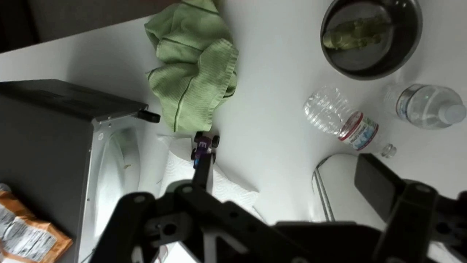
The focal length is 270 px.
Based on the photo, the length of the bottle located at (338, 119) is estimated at 182 millimetres.
